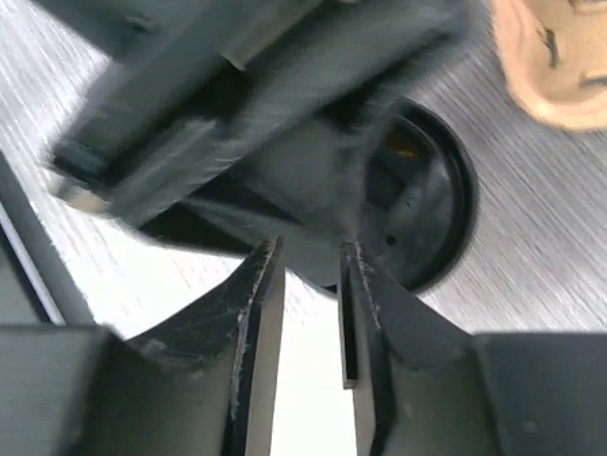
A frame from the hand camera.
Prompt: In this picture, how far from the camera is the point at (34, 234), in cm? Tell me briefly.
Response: Measured from the camera, the point at (34, 234) is 39.6 cm away.

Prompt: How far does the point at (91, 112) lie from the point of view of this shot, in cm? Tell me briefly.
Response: The depth of the point at (91, 112) is 11.1 cm.

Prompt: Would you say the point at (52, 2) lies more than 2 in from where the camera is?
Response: yes

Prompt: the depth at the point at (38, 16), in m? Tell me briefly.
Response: The range from the camera to the point at (38, 16) is 0.395 m.

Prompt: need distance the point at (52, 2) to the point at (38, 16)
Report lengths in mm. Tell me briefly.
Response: distance from the point at (52, 2) to the point at (38, 16) is roughly 351 mm

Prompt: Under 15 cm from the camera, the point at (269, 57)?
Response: yes

